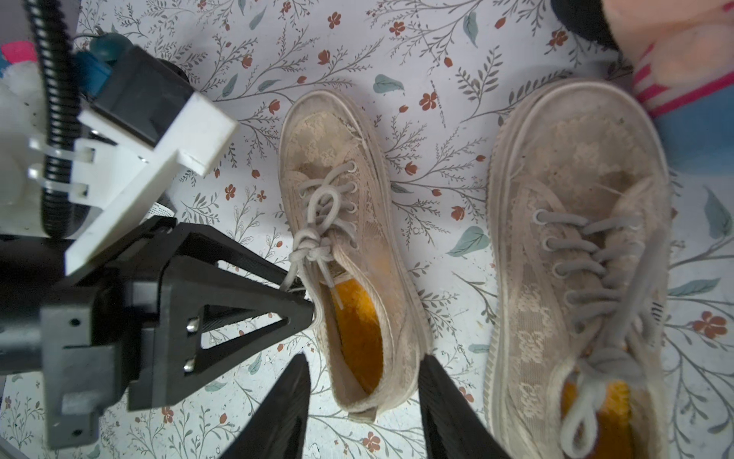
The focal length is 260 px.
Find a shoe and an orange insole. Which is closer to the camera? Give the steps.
Shoe: at (358, 241), depth ≈ 17.7 cm
Orange insole: at (358, 322), depth ≈ 19.8 cm
Depths: 17.7 < 19.8
Answer: shoe
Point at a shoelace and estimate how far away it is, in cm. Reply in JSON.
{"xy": [610, 364], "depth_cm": 10.8}
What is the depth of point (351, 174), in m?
0.20
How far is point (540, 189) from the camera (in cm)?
15.8
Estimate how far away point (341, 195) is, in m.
0.19
